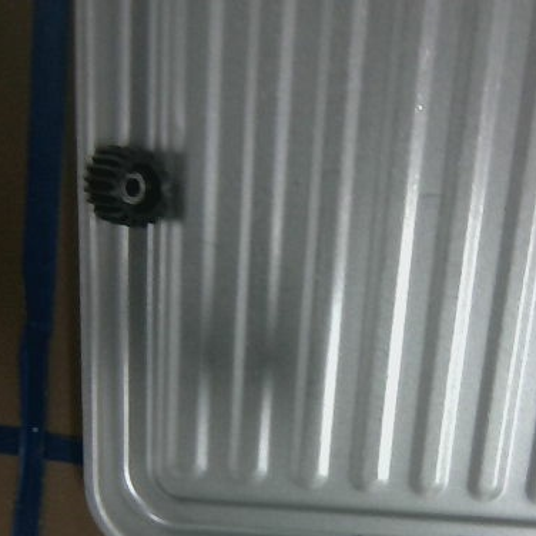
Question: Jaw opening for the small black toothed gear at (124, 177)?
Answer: about 2.2 cm

